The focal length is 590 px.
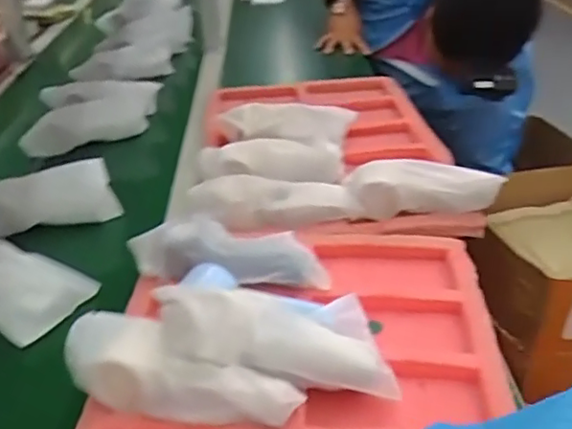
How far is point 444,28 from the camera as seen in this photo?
119.0cm

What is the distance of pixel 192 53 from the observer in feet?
4.289

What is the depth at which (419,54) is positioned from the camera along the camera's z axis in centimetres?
124.8

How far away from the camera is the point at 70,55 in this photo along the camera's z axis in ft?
4.511

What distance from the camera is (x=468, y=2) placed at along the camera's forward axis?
1120mm

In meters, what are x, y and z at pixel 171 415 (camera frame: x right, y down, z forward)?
(-0.088, 0.154, 0.447)

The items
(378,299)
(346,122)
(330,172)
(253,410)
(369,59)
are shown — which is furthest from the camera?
(369,59)

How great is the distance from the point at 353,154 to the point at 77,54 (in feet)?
2.833

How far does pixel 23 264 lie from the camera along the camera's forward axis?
1.950ft

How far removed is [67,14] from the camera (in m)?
1.510

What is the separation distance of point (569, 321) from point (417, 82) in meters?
0.576

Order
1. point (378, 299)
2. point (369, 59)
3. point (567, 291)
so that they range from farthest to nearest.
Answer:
point (369, 59) > point (567, 291) > point (378, 299)

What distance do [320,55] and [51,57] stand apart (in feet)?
2.048

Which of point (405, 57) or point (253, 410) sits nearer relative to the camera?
point (253, 410)

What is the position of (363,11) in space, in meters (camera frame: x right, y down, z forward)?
(0.163, -0.430, 1.253)

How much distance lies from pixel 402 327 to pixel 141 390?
24.1 cm

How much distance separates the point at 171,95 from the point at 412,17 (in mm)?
524

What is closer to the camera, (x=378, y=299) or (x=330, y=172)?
(x=378, y=299)

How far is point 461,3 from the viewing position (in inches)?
44.48

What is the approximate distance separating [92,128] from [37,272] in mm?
364

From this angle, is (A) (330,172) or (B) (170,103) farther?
(B) (170,103)

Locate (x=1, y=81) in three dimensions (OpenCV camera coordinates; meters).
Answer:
(-0.588, -0.274, 1.186)

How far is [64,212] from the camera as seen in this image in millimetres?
720
